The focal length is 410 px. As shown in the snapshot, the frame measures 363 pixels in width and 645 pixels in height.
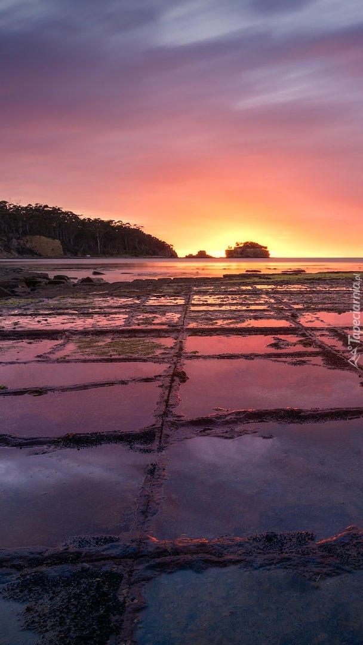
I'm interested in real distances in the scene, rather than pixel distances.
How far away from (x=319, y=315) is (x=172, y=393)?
851 cm

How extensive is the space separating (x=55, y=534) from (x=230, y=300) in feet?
48.9

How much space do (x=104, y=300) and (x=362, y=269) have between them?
143 feet

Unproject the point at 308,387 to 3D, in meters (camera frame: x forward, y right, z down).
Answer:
(5.45, 1.70, 0.87)

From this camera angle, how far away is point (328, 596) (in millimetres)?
2082

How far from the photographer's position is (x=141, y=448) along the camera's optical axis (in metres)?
3.80

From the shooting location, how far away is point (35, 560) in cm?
239

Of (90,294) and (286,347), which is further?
(90,294)

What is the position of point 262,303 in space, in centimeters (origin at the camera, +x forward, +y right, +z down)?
(1559, 309, -72)

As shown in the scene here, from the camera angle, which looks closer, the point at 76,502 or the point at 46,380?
the point at 76,502

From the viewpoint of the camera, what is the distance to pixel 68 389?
561 centimetres

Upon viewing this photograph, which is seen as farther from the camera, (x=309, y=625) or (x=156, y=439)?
(x=156, y=439)

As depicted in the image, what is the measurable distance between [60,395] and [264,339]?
15.8ft

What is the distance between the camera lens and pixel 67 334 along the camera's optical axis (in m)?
9.64

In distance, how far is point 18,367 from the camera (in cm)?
682

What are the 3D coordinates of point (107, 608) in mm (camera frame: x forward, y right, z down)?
(2039, -371, 1428)

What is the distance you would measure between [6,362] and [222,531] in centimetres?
565

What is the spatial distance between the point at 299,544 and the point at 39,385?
4.37 meters

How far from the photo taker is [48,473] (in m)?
3.40

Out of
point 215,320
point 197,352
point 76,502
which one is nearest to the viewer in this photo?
point 76,502

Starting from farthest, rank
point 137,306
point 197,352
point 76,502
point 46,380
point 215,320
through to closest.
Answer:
point 137,306 → point 215,320 → point 197,352 → point 46,380 → point 76,502

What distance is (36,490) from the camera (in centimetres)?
316

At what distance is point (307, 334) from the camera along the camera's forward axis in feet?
30.0
